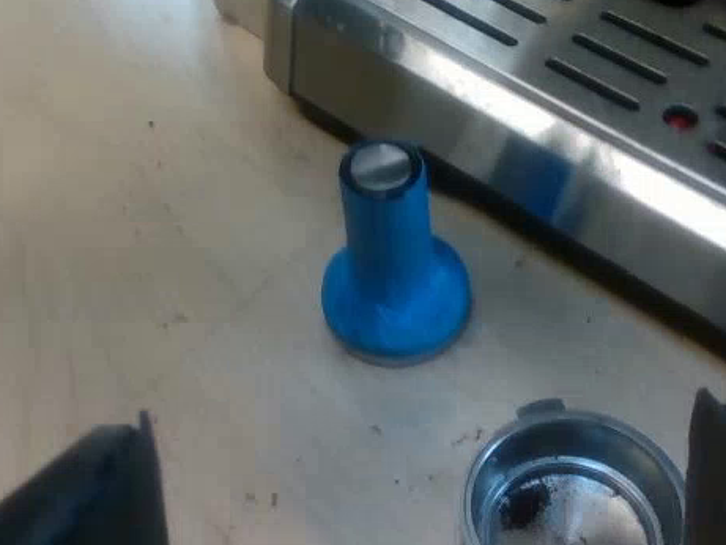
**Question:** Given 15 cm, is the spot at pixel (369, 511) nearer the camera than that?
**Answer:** no

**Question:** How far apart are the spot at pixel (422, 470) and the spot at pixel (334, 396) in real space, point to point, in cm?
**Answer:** approximately 3.9 cm

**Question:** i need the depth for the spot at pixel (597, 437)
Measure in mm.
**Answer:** approximately 257 mm

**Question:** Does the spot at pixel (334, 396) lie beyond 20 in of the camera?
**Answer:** no

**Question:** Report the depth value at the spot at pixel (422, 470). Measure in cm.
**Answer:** approximately 29.4 cm

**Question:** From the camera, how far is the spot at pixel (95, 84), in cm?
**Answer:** approximately 42.0 cm

